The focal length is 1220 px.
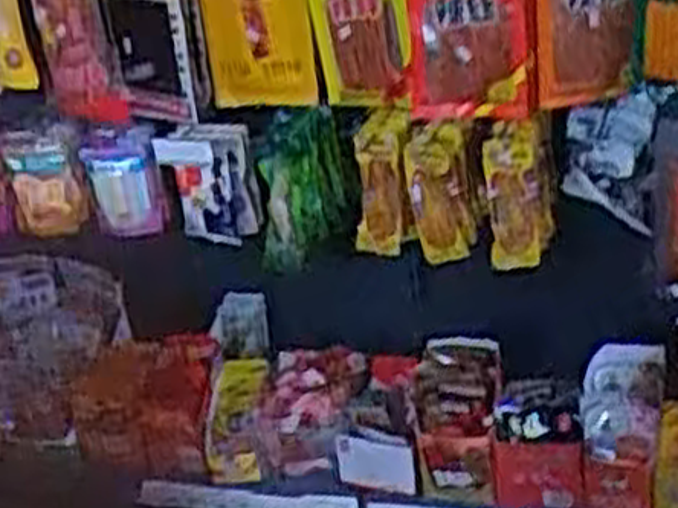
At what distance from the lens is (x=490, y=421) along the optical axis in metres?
1.767

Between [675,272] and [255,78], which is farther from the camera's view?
[255,78]

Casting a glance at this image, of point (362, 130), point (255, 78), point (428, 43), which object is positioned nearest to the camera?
point (428, 43)

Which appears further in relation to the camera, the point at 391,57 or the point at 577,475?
the point at 577,475

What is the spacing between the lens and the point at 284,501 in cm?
192.9

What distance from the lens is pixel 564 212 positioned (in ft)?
5.675

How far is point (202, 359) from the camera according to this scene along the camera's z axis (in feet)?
6.521

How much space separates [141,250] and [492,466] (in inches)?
26.30

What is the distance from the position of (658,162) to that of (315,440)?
66.8cm

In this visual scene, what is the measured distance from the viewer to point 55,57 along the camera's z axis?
1866mm

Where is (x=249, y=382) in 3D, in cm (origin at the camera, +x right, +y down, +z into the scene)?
(-14.2, 20.4, 194.7)

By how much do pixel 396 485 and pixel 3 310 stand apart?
0.778 meters

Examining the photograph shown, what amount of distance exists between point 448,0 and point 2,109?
2.512ft

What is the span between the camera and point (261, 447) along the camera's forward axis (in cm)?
190.8

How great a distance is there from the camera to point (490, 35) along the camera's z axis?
1583 millimetres

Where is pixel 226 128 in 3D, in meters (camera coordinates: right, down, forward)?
(-0.157, -0.175, 1.722)

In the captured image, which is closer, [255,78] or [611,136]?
[611,136]

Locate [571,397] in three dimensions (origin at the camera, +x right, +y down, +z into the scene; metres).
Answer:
(0.344, 0.212, 1.790)

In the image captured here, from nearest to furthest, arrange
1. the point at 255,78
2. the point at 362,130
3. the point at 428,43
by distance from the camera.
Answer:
the point at 428,43, the point at 362,130, the point at 255,78

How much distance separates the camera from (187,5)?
1.724 metres

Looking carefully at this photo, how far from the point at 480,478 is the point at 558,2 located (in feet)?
2.282

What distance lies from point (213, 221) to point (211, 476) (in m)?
0.412

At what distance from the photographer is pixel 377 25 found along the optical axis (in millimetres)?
1496
